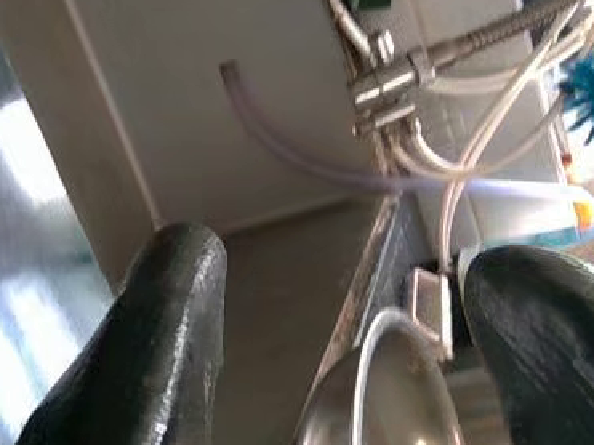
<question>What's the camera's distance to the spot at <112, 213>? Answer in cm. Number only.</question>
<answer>54.3</answer>
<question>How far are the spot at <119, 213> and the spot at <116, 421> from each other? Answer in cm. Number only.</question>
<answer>51.3</answer>
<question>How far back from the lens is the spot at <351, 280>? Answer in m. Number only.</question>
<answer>0.382</answer>
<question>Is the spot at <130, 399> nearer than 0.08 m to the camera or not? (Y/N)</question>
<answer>Y</answer>
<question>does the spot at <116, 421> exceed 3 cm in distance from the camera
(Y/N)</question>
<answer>Y</answer>
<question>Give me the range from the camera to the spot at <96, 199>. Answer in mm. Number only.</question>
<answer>527</answer>
